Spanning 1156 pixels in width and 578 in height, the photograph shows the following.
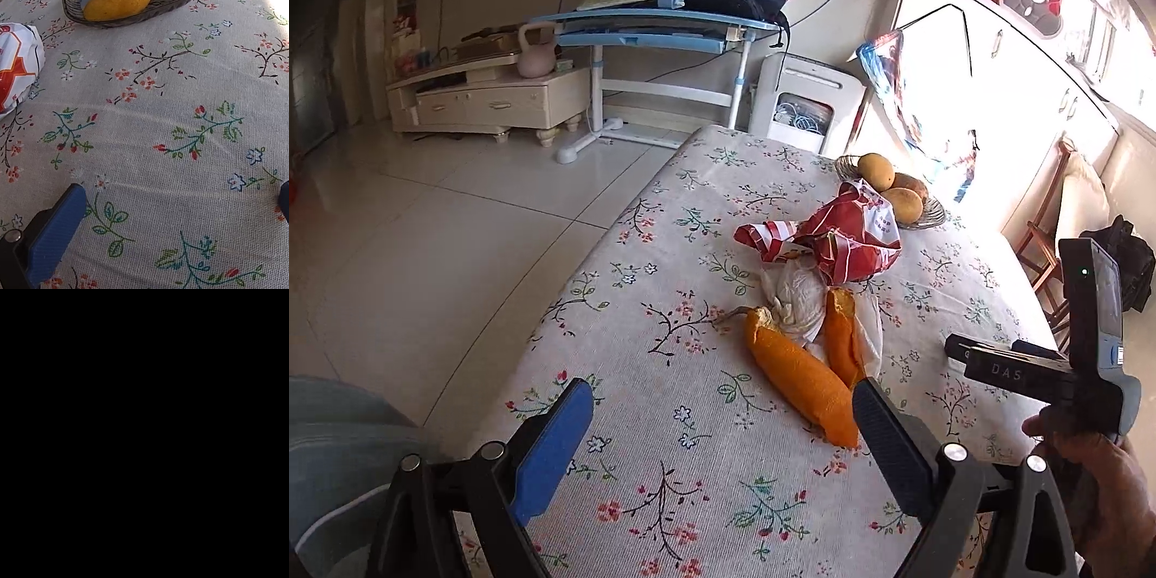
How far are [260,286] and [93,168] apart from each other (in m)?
0.10

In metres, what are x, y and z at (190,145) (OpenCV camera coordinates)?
(0.024, 0.001, 0.122)

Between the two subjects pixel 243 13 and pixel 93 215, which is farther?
pixel 243 13

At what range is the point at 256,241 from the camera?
0.09 m

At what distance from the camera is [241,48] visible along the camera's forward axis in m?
0.15

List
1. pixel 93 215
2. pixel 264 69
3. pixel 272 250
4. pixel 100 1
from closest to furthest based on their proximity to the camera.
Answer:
pixel 272 250
pixel 93 215
pixel 264 69
pixel 100 1

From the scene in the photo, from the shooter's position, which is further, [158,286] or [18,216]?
[18,216]

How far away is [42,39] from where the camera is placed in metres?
0.19

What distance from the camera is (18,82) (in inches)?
5.20

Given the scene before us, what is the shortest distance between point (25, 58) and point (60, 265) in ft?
0.41

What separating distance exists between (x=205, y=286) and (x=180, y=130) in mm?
82

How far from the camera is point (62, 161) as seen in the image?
0.13m

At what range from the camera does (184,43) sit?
16.0 centimetres

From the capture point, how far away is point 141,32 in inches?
6.84

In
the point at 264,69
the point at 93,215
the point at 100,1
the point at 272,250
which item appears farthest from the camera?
the point at 100,1

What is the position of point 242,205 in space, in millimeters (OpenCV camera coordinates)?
(46, 30, 102)

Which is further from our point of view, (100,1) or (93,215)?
(100,1)

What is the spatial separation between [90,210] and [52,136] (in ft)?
0.18

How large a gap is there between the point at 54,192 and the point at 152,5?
165 millimetres

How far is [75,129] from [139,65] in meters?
0.06

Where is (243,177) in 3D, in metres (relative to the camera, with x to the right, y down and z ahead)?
(0.049, 0.017, 0.109)

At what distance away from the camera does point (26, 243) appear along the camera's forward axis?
0.237 ft

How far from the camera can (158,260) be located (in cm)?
9.8
